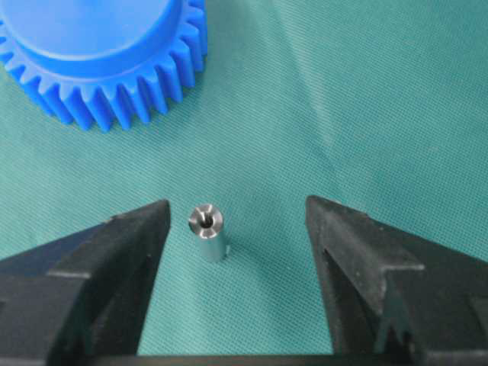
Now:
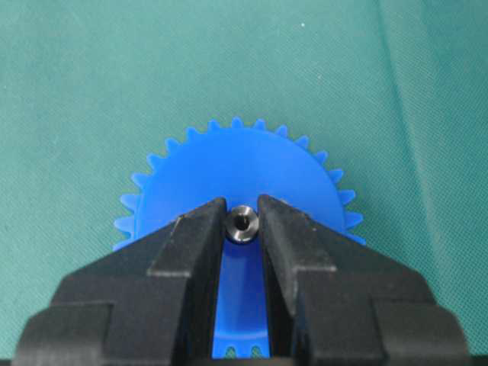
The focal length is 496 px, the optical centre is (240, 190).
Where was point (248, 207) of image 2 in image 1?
moved
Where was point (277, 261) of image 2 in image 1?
on the gripper
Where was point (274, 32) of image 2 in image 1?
out of view
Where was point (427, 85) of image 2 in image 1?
out of view
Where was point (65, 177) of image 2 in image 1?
out of view
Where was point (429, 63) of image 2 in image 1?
out of view
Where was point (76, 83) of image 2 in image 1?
out of view
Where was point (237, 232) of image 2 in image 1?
moved
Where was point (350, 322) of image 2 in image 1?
on the gripper
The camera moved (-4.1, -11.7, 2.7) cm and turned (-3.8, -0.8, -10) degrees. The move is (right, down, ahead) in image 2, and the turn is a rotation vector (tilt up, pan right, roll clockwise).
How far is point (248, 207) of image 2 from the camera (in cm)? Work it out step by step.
Match in image 1: it moved, so can't triangulate
Depth ≈ 15.8 cm
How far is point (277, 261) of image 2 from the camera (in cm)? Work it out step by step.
Match in image 1: it moves with the camera, so can't triangulate
Depth ≈ 12.0 cm
